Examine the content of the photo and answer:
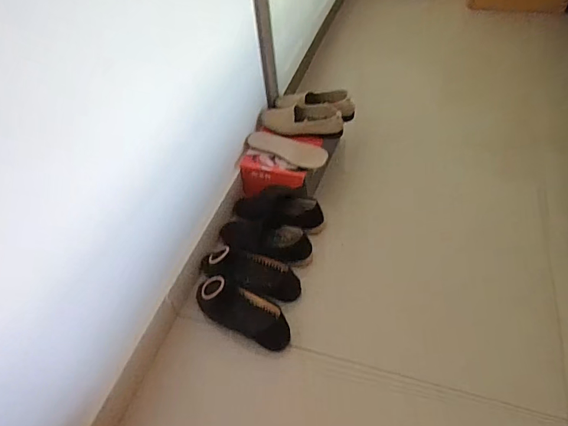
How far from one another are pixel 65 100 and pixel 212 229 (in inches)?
18.76

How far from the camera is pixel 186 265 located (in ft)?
3.281

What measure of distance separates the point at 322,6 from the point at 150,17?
0.949 m

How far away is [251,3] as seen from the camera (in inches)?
42.46

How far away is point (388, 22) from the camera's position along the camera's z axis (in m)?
2.438

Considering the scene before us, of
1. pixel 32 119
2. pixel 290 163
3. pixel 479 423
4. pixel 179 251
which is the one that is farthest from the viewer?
pixel 290 163

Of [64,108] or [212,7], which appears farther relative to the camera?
[212,7]

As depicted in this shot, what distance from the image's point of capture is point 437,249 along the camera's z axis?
1125mm

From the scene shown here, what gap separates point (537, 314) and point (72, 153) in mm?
968

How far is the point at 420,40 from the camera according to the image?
7.677ft

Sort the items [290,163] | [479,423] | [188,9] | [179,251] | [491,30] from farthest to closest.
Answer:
[491,30], [290,163], [179,251], [188,9], [479,423]

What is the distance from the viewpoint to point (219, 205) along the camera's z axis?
3.621 ft

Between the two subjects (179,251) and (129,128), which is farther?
(179,251)

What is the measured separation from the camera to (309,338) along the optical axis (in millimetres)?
925

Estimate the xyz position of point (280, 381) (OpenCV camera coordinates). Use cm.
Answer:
(-0.8, 33.0, 85.3)

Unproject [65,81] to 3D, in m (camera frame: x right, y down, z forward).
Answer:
(-0.349, -0.210, 0.696)

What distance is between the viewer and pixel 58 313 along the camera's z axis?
712mm

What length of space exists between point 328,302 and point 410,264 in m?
0.253

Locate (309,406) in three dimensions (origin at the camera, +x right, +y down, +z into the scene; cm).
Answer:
(4.7, 36.3, 81.7)

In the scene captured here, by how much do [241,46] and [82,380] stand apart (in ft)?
2.656

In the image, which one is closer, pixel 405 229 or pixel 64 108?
pixel 64 108

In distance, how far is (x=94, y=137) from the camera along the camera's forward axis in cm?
75.3

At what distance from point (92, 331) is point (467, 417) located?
69.0 centimetres
